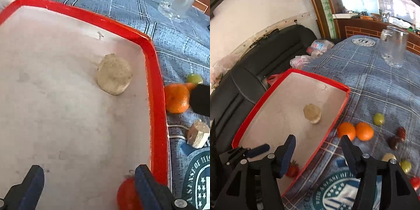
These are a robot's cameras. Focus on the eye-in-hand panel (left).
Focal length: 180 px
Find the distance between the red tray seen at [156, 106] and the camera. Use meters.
0.176 meters

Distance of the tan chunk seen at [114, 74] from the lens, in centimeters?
16.8 centimeters

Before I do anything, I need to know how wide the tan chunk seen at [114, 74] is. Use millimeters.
37 millimeters

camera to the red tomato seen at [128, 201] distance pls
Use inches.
4.7 inches

